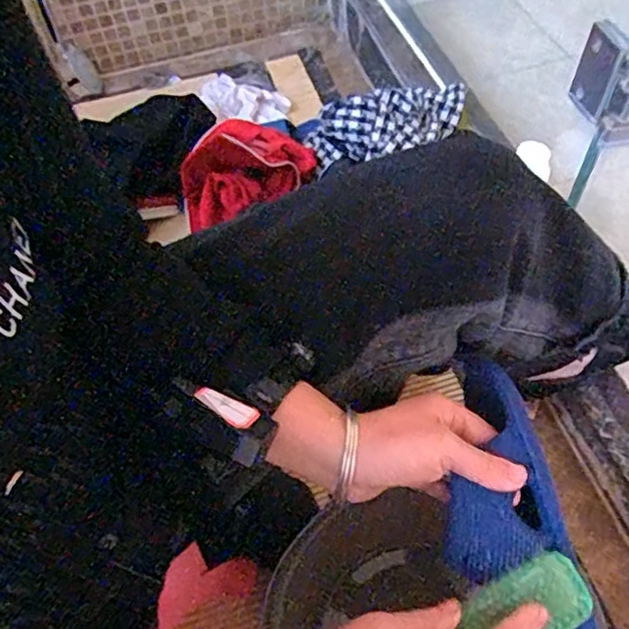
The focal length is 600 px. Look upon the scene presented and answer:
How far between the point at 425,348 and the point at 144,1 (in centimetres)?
109.5

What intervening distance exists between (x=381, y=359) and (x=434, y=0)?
114.3cm

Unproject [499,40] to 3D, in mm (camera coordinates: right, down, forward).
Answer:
(395, -586, 1284)

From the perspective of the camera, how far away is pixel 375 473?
370 millimetres

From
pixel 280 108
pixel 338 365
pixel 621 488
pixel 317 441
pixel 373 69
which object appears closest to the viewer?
pixel 317 441

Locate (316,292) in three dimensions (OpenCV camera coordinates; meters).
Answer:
(0.001, -0.015, 0.432)

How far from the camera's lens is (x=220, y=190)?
86.4 centimetres

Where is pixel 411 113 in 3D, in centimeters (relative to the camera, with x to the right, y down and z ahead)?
(13.9, -29.0, 86.6)

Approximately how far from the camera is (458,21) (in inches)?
51.33

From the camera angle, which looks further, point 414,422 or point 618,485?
point 618,485

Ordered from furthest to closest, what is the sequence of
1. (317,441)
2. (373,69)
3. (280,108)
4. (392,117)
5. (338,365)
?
(373,69) > (280,108) > (392,117) > (338,365) > (317,441)

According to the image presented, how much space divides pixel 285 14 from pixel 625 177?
0.782m

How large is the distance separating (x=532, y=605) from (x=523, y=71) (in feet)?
3.827

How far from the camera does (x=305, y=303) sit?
1.414 ft

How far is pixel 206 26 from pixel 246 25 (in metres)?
0.088

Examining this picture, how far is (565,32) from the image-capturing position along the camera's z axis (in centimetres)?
126.3

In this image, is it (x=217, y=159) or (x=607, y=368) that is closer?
(x=607, y=368)

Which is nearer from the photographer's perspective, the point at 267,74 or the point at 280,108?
the point at 280,108

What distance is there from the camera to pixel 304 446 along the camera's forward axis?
14.78 inches

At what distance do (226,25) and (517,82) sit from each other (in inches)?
24.75

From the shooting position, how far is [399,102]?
2.832ft

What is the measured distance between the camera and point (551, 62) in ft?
4.080

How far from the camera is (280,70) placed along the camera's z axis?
49.91 inches
